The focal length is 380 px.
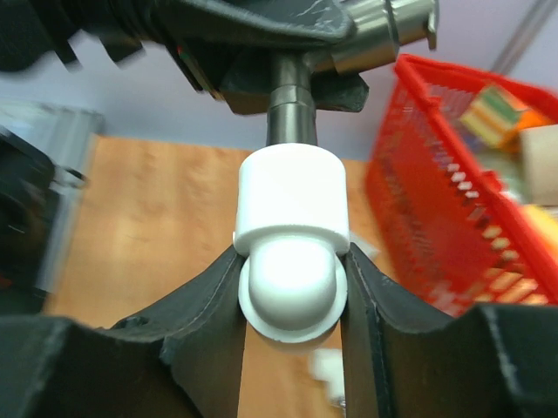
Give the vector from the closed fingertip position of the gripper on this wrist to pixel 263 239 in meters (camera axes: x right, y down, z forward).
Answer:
(-0.005, -0.008, -0.034)

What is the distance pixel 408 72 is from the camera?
50.8 cm

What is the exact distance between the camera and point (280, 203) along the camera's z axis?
114 mm

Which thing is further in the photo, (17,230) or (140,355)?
(17,230)

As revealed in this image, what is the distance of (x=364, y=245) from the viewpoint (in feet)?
1.788

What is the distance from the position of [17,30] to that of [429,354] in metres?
0.278

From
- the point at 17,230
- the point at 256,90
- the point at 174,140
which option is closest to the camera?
the point at 256,90

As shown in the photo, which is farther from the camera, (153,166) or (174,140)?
(174,140)

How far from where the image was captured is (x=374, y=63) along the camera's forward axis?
151 mm

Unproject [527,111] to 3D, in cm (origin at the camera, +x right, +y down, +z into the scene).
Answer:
(34.6, -13.6, 50.3)

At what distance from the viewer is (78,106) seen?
2.123ft

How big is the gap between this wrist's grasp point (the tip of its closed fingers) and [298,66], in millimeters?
75

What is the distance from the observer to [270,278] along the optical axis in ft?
0.354

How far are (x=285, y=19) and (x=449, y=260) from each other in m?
0.370

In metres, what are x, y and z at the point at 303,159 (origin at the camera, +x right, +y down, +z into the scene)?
(0.008, -0.016, 0.120)

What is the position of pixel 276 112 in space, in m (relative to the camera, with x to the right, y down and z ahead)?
(-0.001, -0.037, 0.142)

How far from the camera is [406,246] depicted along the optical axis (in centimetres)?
52.6

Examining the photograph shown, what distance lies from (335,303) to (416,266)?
42.4cm

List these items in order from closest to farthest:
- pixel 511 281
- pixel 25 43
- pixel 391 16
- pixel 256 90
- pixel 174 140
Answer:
pixel 391 16 < pixel 256 90 < pixel 25 43 < pixel 511 281 < pixel 174 140

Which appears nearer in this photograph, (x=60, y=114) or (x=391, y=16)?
(x=391, y=16)

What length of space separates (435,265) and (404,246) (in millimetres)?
81

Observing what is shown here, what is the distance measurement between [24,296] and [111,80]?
375mm

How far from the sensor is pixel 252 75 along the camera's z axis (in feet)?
0.630

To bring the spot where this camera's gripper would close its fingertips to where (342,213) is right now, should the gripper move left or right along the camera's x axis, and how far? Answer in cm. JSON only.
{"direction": "right", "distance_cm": 2.0}

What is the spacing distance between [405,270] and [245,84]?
1.378 feet

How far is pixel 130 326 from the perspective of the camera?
0.234ft

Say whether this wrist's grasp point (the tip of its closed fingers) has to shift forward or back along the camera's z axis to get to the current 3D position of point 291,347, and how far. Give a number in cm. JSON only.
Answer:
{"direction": "back", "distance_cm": 3.4}
